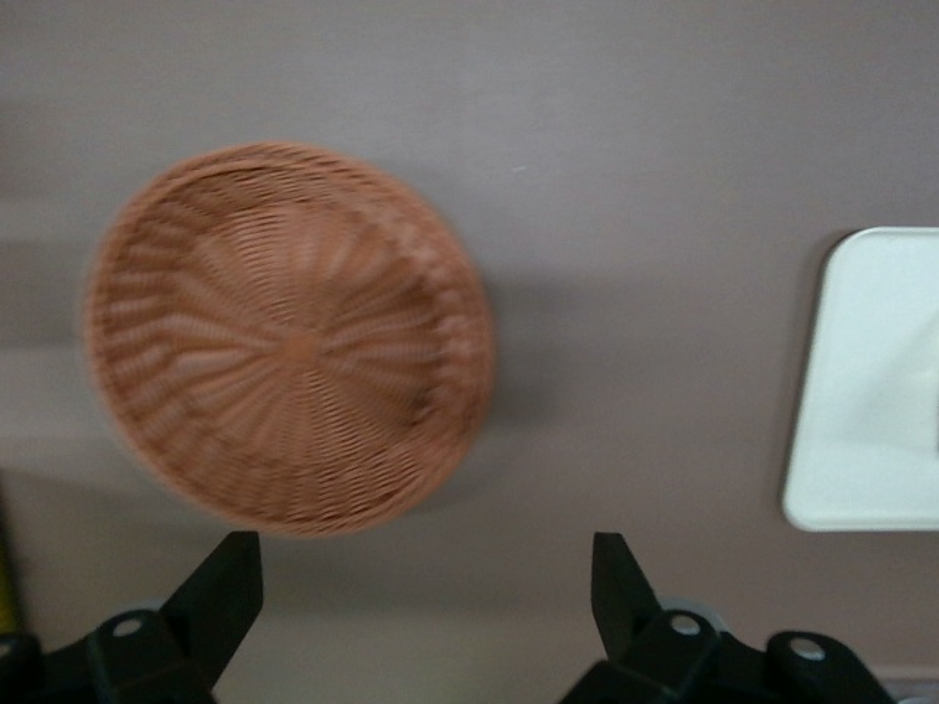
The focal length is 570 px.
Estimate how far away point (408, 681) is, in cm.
56.1
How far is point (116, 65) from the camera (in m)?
0.40
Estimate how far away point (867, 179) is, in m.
0.43
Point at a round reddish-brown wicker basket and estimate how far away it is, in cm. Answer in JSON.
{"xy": [288, 326], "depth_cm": 44.7}
